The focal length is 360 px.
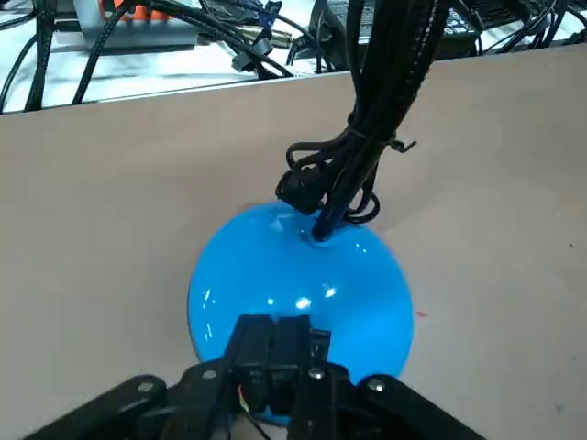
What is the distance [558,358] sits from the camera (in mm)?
243

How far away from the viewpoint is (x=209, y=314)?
0.657ft

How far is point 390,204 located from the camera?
0.918ft

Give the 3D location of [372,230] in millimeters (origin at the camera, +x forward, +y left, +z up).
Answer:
(263, -57, -5)

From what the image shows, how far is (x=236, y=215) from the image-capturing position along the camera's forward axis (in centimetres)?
24.4

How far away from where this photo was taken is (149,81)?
11.81 inches

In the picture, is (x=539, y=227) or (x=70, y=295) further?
(x=539, y=227)

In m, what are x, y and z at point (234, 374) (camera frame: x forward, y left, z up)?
(0.109, 0.019, -0.046)

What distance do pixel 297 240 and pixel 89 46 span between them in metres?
0.244

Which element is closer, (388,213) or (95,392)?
(95,392)

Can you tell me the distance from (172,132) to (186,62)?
3.71 inches

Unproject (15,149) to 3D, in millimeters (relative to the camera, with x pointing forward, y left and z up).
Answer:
(233, 186, 49)

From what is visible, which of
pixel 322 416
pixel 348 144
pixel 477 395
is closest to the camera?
pixel 322 416

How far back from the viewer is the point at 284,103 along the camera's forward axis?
31.1cm

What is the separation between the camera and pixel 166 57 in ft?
1.047

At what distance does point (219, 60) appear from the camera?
13.07 inches

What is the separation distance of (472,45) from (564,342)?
0.343 meters

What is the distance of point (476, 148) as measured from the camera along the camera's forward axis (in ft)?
1.108

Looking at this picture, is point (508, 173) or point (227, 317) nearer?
point (227, 317)

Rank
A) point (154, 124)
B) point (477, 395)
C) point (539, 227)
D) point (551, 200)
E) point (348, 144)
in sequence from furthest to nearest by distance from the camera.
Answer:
1. point (551, 200)
2. point (539, 227)
3. point (154, 124)
4. point (477, 395)
5. point (348, 144)

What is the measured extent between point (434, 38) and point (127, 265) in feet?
0.641

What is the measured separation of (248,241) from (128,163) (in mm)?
104

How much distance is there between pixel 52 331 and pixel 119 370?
4.2 cm
